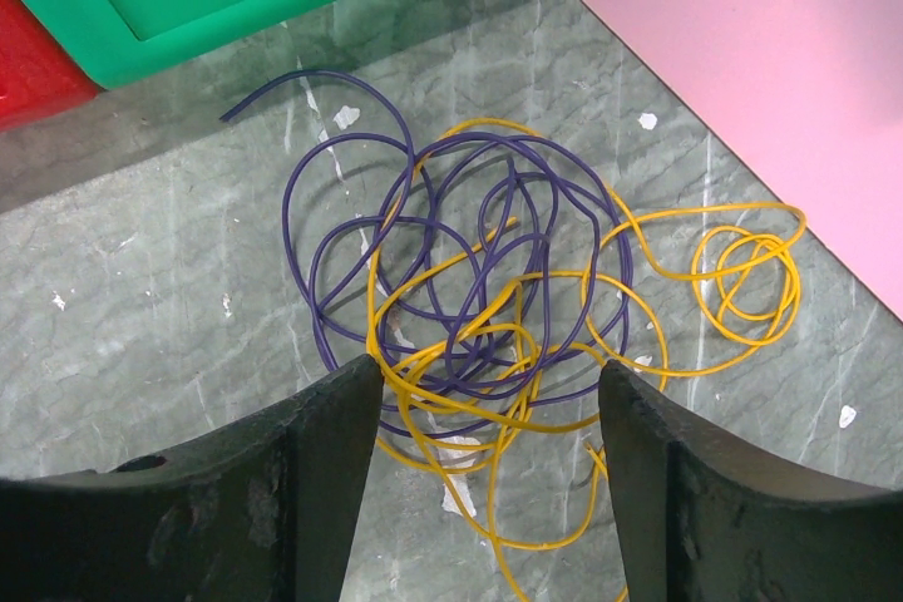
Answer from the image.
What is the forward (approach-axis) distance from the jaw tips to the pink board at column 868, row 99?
Approx. 5.4 in.
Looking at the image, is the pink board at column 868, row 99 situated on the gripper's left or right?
Right.
